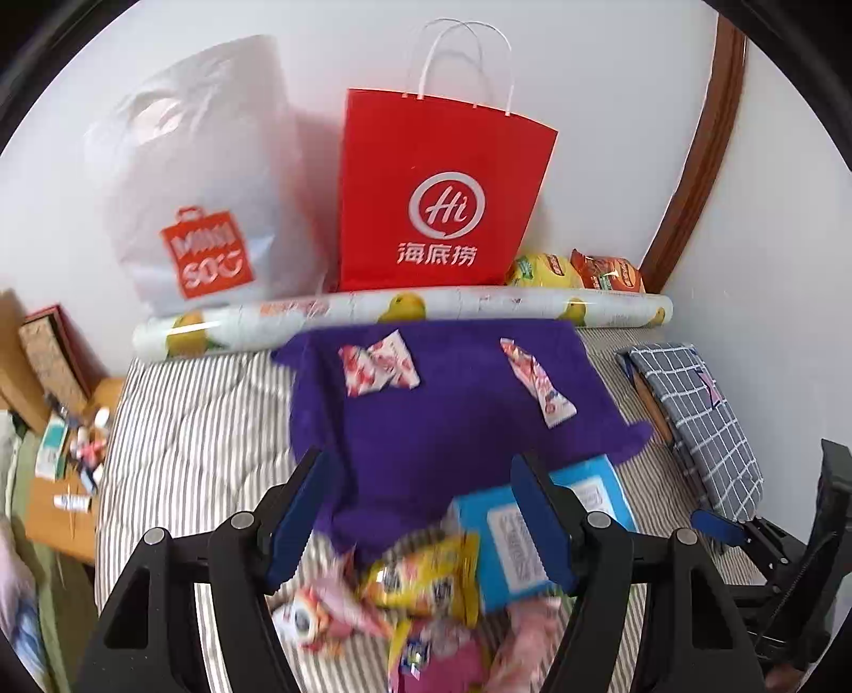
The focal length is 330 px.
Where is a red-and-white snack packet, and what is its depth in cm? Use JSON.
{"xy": [379, 369], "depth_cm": 33.1}
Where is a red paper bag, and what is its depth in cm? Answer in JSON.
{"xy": [443, 191], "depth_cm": 30.8}
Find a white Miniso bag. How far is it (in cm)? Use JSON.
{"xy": [208, 176], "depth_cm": 20.0}
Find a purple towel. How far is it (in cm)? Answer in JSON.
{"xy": [443, 410], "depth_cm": 33.5}
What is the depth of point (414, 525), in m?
0.232
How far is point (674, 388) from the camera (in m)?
0.385
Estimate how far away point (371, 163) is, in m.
0.268
